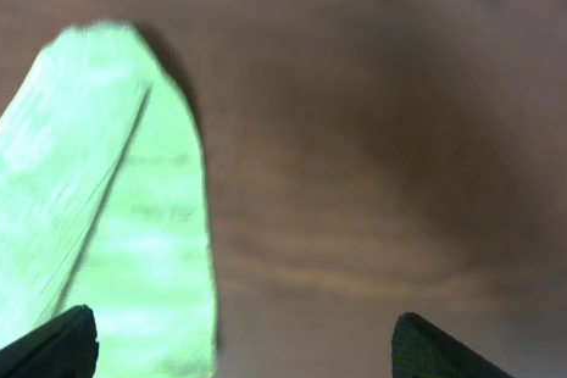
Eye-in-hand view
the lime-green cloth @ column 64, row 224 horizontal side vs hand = Left.
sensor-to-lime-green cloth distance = 275 mm.
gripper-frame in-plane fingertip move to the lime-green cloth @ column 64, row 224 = Left: 126 mm, down: 61 mm.
